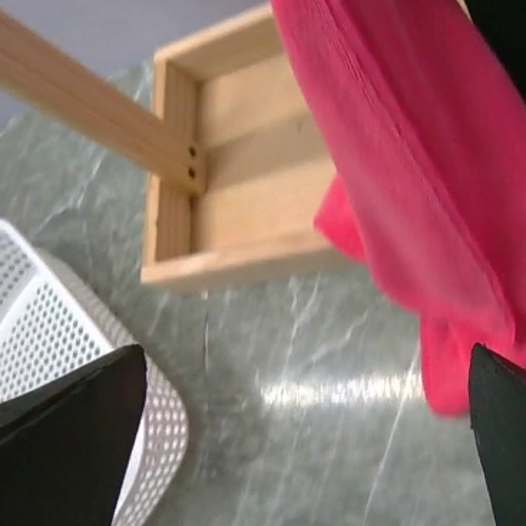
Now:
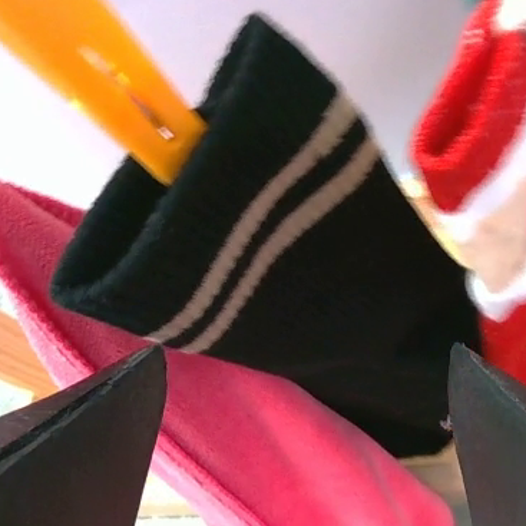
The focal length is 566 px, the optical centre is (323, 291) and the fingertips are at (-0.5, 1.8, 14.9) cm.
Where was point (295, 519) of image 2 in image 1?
[472, 194]
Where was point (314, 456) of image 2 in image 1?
[495, 128]
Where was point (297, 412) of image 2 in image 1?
[482, 68]
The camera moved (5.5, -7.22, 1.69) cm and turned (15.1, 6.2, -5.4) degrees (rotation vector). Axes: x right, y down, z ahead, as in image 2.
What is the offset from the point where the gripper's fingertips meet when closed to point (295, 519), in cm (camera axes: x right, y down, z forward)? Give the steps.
In image 1: (472, 194)
Lens distortion: small
Corrected for the turn = (472, 194) rotated by (-15.1, -6.2, 5.4) degrees = (408, 356)
Disparity in y = 356 - 519 = -163 px
Pixels from centre = 356 - 291 = 65 px
Depth = (focal length * move down - pixels from centre * move ahead) / disparity = (566 * (-7.22) - 65 * 1.69) / (-163) = (-4086.52 - 109.85) / (-163) = -4196.37 / (-163) = 25.7 cm
Right of the camera = (x - centre x) * depth / focal length = (295 - 323) * 25.7 / 566 = -1.3 cm
Down from the camera = (y - centre y) * depth / focal length = (519 - 291) * 25.7 / 566 = 10.4 cm
From the fingertips = (right, down, depth) - fingertips = (-1.3, 10.4, 25.7) - (-0.5, 1.8, 14.9) = (-0.8, 8.6, 10.8) cm
Between the fingers? no
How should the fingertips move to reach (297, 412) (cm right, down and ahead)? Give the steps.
In image 1: (482, 68)
Lens distortion: small
Corrected for the turn = (482, 68) rotated by (-15.1, -6.2, 5.4) degrees = (422, 242)
Disparity in y = 242 - 412 = -170 px
Pixels from centre = 242 - 291 = -49 px
Depth = (focal length * move down - pixels from centre * move ahead) / disparity = (566 * (-7.22) - (-49) * 1.69) / (-170) = (-4086.52 - (-82.81)) / (-170) = -4003.71 / (-170) = 23.6 cm
Right of the camera = (x - centre x) * depth / focal length = (297 - 323) * 23.6 / 566 = -1.1 cm
Down from the camera = (y - centre y) * depth / focal length = (412 - 291) * 23.6 / 566 = 5.0 cm
From the fingertips = (right, down, depth) - fingertips = (-1.1, 5.0, 23.6) - (-0.5, 1.8, 14.9) = (-0.6, 3.2, 8.7) cm
Between the fingers? no
